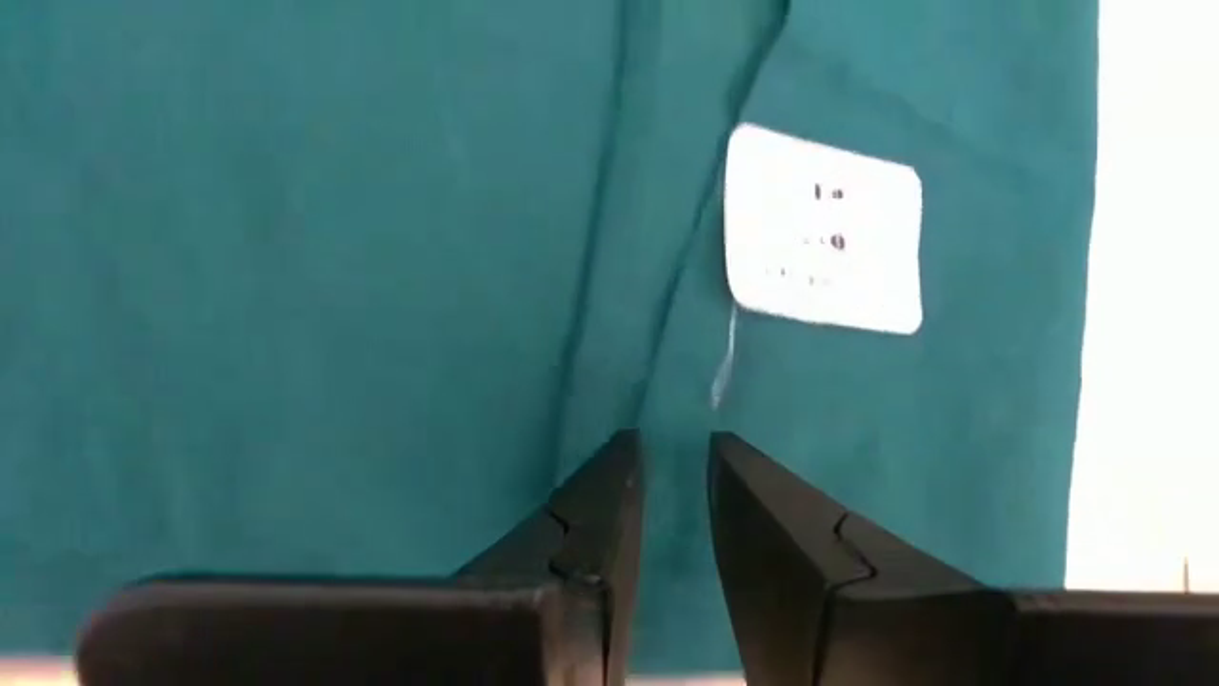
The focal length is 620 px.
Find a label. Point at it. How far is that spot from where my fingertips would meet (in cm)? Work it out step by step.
Where the fingertips would meet: at (672, 458), depth ≈ 11.0 cm
Label: at (821, 227), depth ≈ 13.5 cm
Ahead = object depth - fingertip depth = 13.5 - 11.0 = 2.5 cm
Right of the fingertips ≈ 3.5 cm
Down from the fingertips ≈ -4.6 cm
Distance = sqrt(ahead^2 + right^2 + down^2) = sqrt(2.5^2 + 3.5^2 + (-4.6)^2) = 6.3 cm
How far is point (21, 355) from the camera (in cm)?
9.3
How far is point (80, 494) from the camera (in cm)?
9.3
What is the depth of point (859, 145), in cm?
14.1
